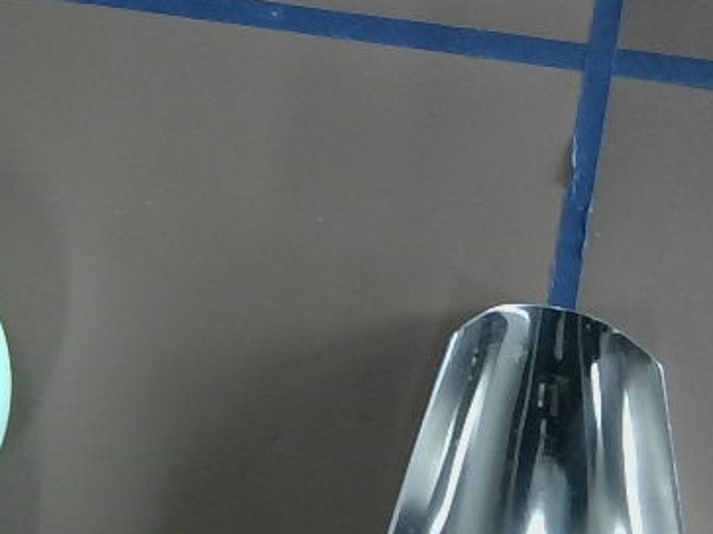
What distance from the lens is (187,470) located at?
336 millimetres

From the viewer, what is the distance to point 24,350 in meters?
0.34

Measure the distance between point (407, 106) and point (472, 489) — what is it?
0.14 metres

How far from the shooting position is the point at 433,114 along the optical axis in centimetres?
32.5

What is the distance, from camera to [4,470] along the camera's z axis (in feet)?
1.13

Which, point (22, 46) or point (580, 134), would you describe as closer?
point (580, 134)

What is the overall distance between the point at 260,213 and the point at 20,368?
10.6 centimetres

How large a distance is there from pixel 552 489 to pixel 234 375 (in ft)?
0.39

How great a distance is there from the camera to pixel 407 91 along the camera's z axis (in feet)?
1.07

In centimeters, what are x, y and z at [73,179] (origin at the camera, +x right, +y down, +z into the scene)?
(-10.5, -3.3, 34.0)

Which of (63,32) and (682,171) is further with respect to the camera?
(63,32)

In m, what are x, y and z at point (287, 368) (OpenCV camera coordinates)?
(-0.025, 0.036, 0.332)

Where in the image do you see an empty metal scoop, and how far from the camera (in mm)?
(533, 529), 296 mm

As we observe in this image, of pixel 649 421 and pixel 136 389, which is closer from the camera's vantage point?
pixel 649 421

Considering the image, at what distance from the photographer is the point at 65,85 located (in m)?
0.34

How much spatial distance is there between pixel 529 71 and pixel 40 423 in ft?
0.72

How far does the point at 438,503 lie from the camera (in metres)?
0.30

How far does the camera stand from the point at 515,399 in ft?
1.00
